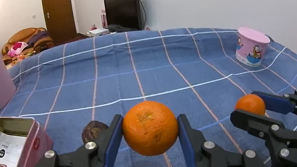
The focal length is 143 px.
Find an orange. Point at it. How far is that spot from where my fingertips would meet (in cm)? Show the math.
Where the fingertips would meet: pixel (149, 119), depth ≈ 13.1 cm
Orange: pixel (150, 128), depth ≈ 9.8 cm
Forward = object depth − fingertip depth = 9.8 − 13.1 = -3.3 cm
Right of the fingertips ≈ 0.1 cm
Down from the fingertips ≈ -0.2 cm
Total distance = √(forward² + right² + down²) = √((-3.3)² + 0.1² + (-0.2)²) = 3.3 cm
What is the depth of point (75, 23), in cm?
361.7
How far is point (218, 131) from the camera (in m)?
0.171
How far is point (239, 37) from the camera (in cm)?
32.2
